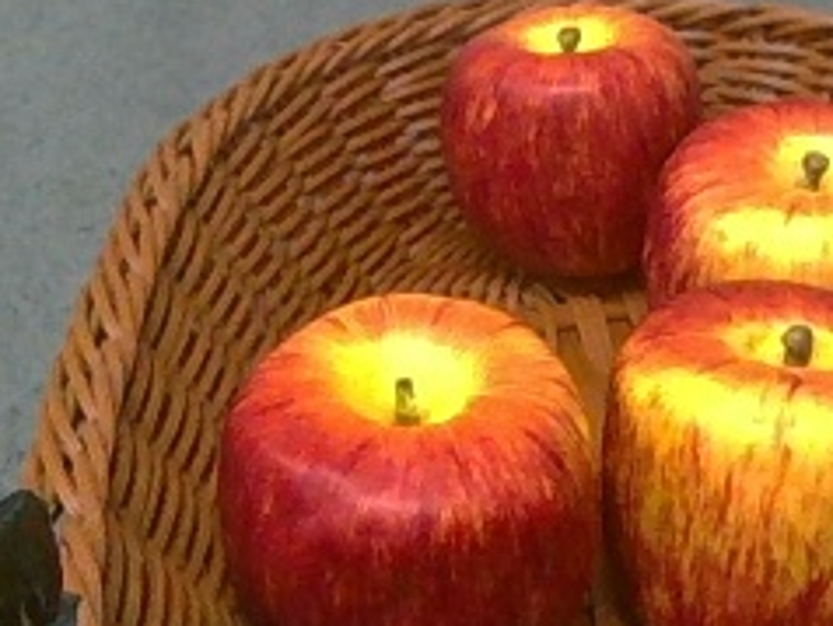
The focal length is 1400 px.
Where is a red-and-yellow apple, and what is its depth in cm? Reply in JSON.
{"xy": [568, 106], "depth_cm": 34.3}
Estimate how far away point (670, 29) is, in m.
0.376
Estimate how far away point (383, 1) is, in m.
0.604
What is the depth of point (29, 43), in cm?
55.8
